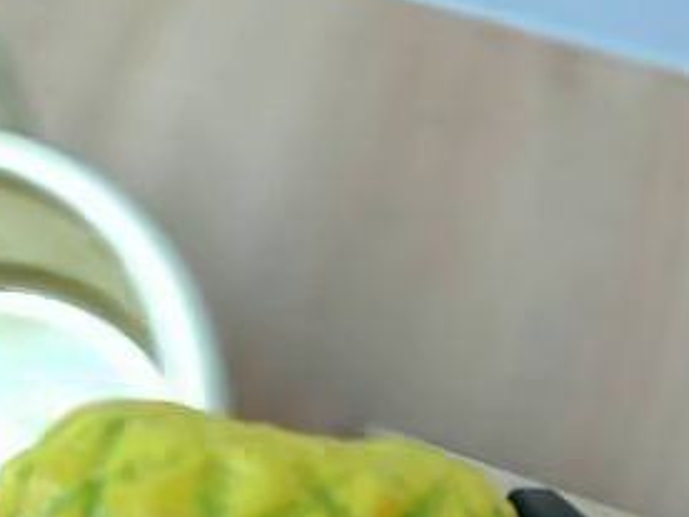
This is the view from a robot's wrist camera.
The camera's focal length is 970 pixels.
[request] How far is pixel (490,106) from me, looking through this camera? Answer in a sentence.
[reply] The depth of pixel (490,106) is 12.5 inches.
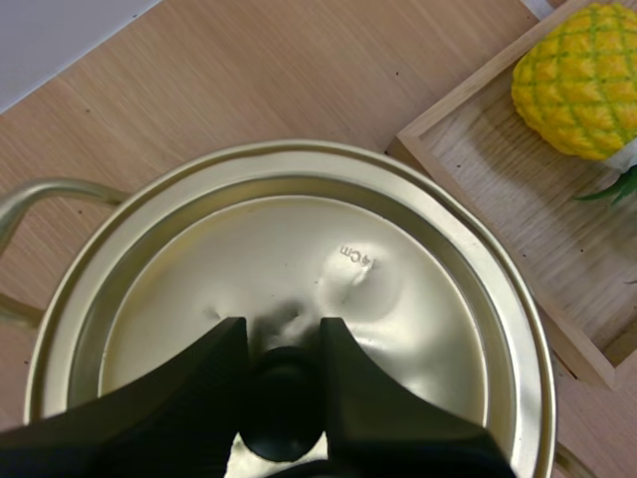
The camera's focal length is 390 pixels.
[request] How far is pixel (49,340) from me, looking through this camera? Answer in a sentence.
[reply] The depth of pixel (49,340) is 5.0 inches.
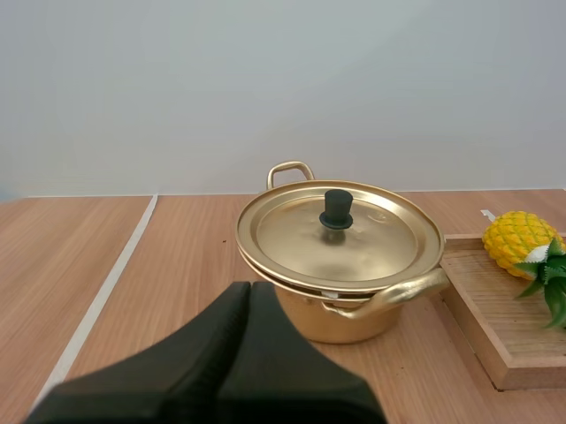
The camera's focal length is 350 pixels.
[request] How far is pixel (438,160) from me, looking through this camera? Answer in a sentence.
[reply] The depth of pixel (438,160) is 19.2 inches.
